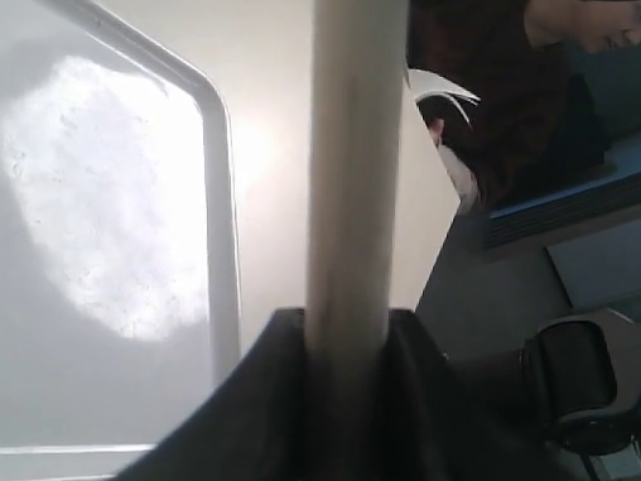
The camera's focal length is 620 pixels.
From this vantage point, how far off is pixel column 398, row 378? [meters] Answer in JSON.
Answer: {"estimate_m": 0.093}
Depth estimate for the white tray at column 80, row 229, please. [meters] Answer in JSON.
Answer: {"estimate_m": 0.317}
Say whether the chair at column 578, row 374 is located less than 1 m from the camera that shot this. Answer in JSON.
Answer: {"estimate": true}
how far away is pixel column 627, row 126 from the camera in this shot
[meters] Answer in JSON.
Answer: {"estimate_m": 3.369}
What's the distance between the chair at column 578, row 374 and pixel column 381, row 345? [meters] Answer in JSON.
Answer: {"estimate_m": 0.434}
What is the depth value of pixel column 266, row 136? [meters] Answer in JSON.
Answer: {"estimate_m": 0.497}
What's the depth to pixel column 362, row 56? [meters] Answer in JSON.
Answer: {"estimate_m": 0.078}
